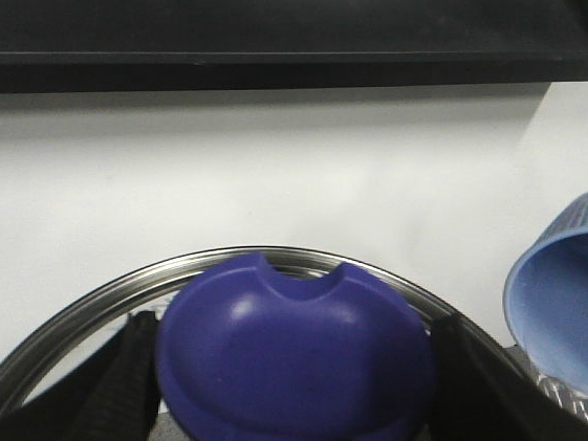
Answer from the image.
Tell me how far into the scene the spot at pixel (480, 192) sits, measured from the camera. Roughly 0.474 m
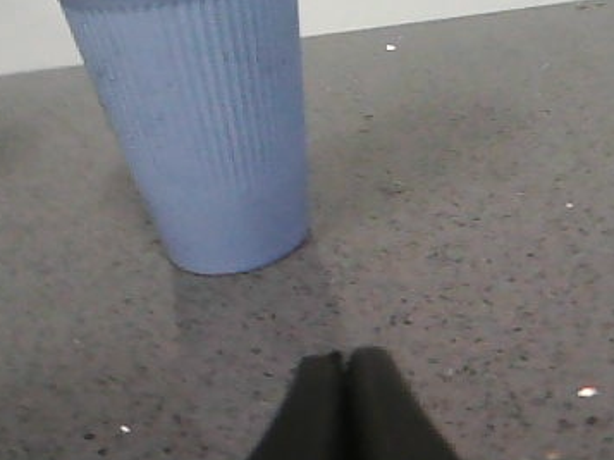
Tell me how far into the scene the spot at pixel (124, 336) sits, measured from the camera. Roughly 0.283 m
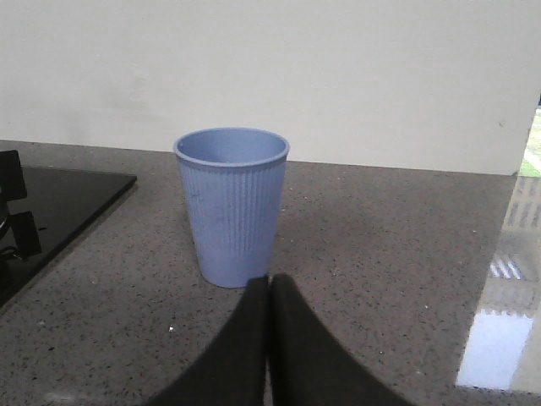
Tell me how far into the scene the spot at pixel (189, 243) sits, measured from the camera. Roughly 0.374 m
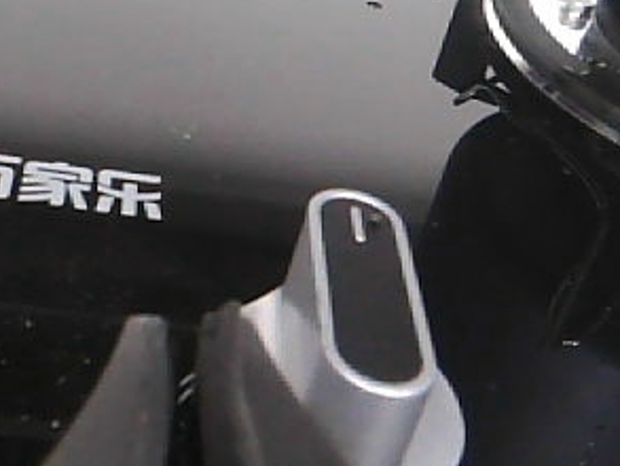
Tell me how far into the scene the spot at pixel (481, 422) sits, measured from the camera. Roughly 0.203 m
